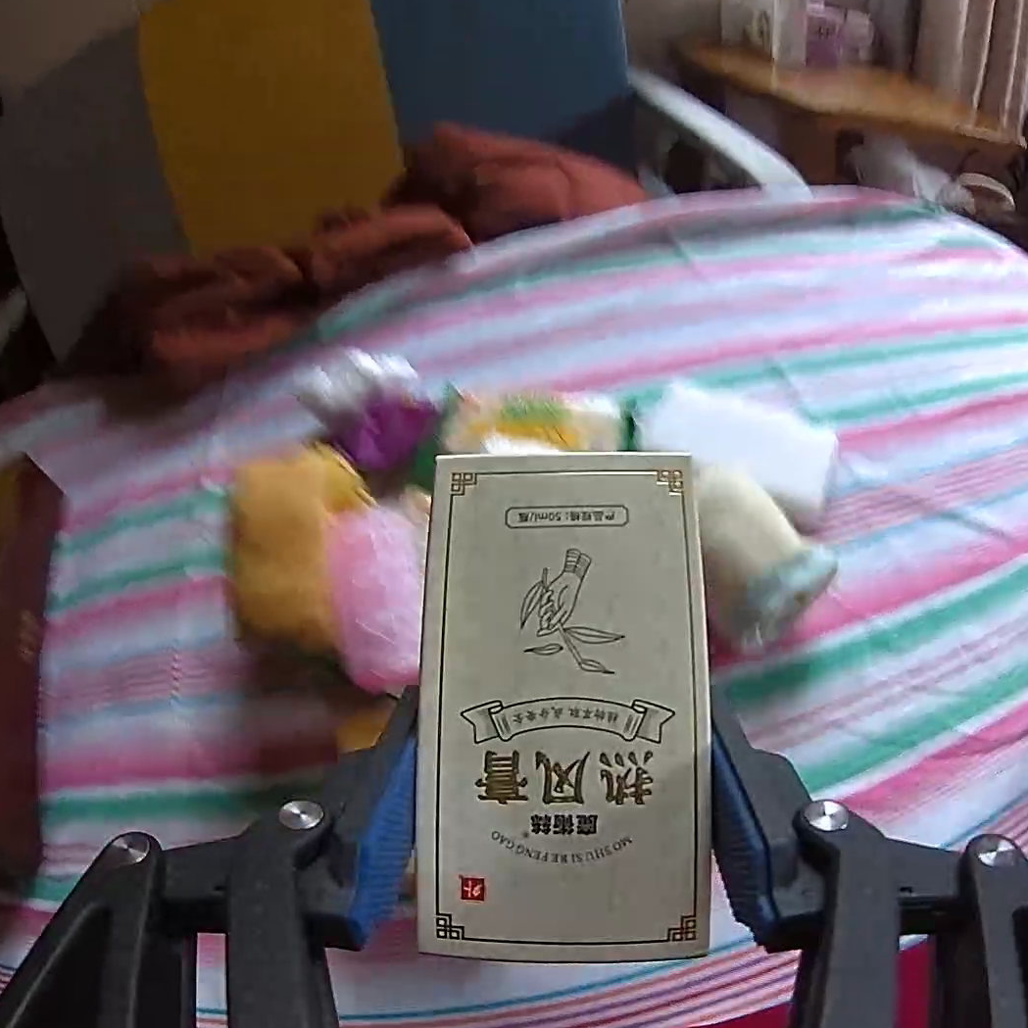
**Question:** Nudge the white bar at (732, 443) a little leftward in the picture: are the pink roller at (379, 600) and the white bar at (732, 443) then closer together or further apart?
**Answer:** Closer together

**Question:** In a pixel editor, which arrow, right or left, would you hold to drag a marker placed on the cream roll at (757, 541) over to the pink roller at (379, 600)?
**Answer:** Left

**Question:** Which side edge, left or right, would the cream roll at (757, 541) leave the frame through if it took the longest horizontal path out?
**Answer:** Left

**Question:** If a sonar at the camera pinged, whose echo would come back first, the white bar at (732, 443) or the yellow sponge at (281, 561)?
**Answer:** The yellow sponge

